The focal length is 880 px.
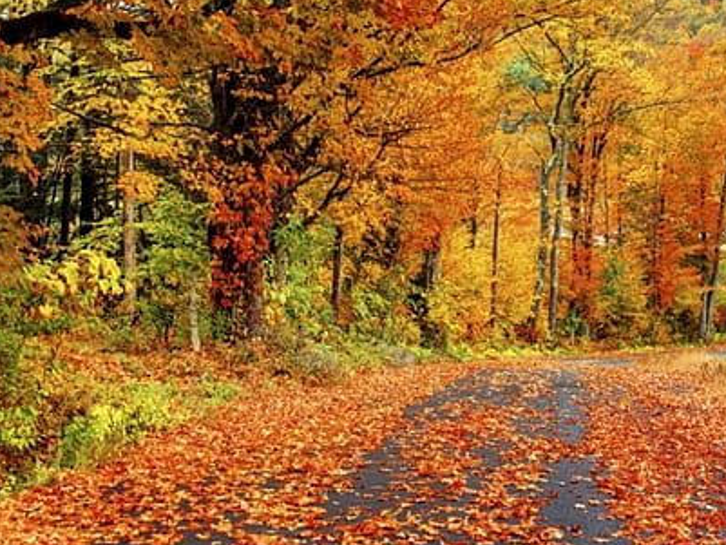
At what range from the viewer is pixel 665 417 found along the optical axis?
1172cm

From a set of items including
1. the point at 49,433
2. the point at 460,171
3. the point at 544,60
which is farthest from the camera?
the point at 544,60

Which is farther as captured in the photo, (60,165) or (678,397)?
(60,165)

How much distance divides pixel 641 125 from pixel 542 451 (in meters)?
22.6

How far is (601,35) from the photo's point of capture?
23891 millimetres

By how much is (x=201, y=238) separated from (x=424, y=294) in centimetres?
1123

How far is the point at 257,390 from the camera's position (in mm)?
13166

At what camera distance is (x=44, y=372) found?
8.95m

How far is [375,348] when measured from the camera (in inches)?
800

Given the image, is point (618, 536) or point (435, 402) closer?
point (618, 536)

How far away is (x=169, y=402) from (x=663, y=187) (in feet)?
88.6

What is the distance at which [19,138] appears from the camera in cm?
847

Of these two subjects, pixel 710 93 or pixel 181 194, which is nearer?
pixel 181 194

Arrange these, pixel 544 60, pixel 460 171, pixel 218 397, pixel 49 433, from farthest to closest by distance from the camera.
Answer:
pixel 544 60 → pixel 460 171 → pixel 218 397 → pixel 49 433

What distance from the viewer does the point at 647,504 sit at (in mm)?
7138

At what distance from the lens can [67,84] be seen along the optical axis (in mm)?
16761

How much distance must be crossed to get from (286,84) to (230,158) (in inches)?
57.6

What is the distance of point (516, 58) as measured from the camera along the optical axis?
86.5ft

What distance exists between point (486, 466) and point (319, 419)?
3.23 metres

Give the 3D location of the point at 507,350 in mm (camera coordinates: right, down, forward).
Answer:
(4359, 2317, 26230)

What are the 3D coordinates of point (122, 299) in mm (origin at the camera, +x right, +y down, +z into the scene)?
(-4932, 515, 19144)

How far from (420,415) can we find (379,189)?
8544 millimetres

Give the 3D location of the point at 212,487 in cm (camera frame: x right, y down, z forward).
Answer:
(-121, 177, 769)
